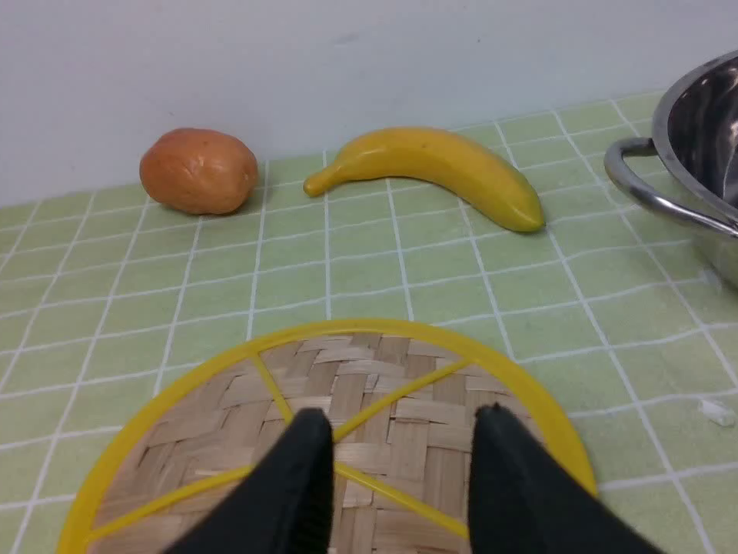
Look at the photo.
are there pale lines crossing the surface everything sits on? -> Yes, pale lines form a grid across it.
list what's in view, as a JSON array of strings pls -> ["brown potato-like object", "yellow banana", "shiny metal container with handle", "round woven disc with yellow rim", "green surface", "black gripper fingers"]
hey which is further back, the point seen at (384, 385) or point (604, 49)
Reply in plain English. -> Point (604, 49) is further.
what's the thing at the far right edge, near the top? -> shiny metal container with a handle
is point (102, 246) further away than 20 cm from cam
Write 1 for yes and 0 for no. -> 1
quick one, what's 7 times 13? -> 7 times 13 is 91.
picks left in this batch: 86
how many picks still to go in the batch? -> There are 86 picks left.
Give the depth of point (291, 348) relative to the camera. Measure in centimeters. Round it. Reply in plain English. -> That's 35 cm.
